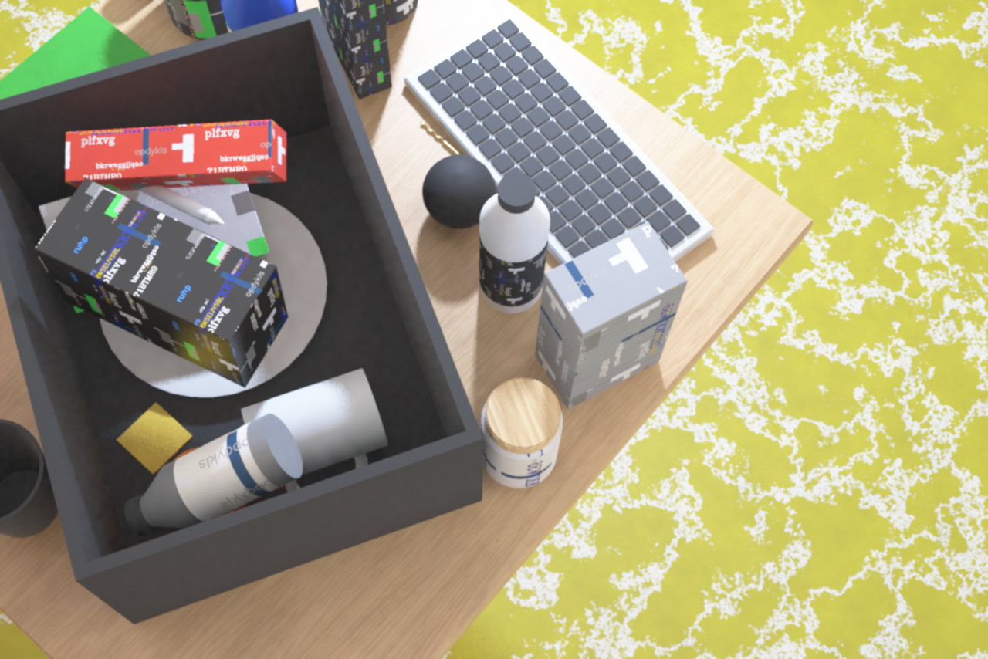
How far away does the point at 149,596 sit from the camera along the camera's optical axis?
1.02m

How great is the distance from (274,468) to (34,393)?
0.18 meters

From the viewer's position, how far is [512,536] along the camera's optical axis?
1.10 meters

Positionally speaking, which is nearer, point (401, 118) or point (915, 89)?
point (401, 118)

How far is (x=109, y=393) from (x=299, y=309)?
17.7cm

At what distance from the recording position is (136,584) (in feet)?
3.20

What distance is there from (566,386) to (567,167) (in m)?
0.23

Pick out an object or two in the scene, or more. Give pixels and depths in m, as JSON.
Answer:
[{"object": "bottle", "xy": [218, 477], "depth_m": 0.981}]

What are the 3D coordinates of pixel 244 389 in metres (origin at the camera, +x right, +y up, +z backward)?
(-0.213, -0.051, -1.132)

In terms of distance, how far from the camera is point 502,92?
1250 millimetres

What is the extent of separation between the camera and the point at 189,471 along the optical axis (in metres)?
0.99

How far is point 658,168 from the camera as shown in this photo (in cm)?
122.6

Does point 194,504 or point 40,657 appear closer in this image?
point 194,504

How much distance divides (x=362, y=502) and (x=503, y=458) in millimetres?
122

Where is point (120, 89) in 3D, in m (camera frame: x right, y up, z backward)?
(-0.307, 0.197, -1.089)

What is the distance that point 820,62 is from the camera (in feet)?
7.33

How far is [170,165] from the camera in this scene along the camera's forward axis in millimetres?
1045
